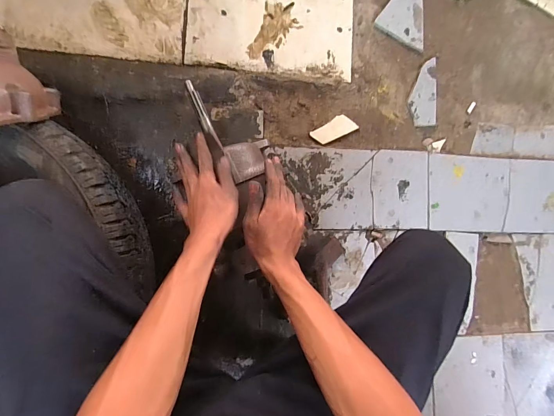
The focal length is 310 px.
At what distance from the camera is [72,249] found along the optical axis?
0.34m

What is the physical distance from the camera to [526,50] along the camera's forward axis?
822 millimetres

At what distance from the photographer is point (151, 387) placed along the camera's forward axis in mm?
288

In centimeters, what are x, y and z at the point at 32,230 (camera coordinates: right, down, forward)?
(-25.5, 2.4, 32.2)

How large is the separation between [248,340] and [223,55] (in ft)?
2.12

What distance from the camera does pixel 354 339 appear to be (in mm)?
357

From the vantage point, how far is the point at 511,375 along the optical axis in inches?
29.56

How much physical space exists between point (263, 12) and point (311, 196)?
1.491 feet

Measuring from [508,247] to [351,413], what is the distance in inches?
27.48

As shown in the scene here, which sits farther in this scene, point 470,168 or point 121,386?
point 470,168

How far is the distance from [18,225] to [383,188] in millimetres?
671

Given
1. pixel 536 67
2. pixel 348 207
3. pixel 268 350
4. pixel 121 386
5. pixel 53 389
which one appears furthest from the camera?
pixel 536 67

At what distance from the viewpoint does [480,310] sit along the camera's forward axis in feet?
2.50

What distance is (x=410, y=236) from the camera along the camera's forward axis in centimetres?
42.9

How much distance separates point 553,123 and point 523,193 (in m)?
0.23

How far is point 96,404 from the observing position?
0.27 metres

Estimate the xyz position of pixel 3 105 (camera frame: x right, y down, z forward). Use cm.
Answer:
(-38.2, -14.3, 43.1)

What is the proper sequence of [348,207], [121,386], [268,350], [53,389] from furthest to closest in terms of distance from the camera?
1. [348,207]
2. [268,350]
3. [53,389]
4. [121,386]

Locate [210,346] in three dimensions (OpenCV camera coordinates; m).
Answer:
(-0.141, 0.293, 0.655)

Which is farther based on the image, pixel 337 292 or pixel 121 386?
pixel 337 292

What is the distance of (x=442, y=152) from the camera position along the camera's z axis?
0.78 metres

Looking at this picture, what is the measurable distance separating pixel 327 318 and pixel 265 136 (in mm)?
453

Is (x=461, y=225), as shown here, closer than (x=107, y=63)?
No
